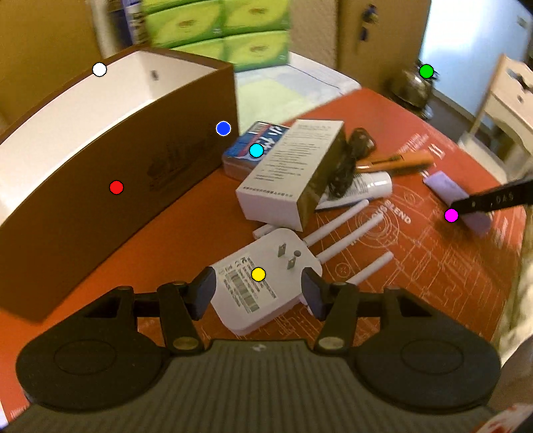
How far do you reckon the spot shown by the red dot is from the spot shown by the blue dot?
approximately 129 millimetres

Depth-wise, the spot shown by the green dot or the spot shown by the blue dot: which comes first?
the spot shown by the blue dot

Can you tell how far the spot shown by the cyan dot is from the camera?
approximately 263 millimetres

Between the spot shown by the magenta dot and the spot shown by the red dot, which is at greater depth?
the spot shown by the magenta dot

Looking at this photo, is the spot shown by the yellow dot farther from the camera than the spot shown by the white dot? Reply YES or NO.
NO

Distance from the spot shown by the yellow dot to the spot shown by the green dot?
approximately 1270 millimetres

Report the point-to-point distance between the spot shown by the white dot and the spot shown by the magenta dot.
approximately 543 millimetres

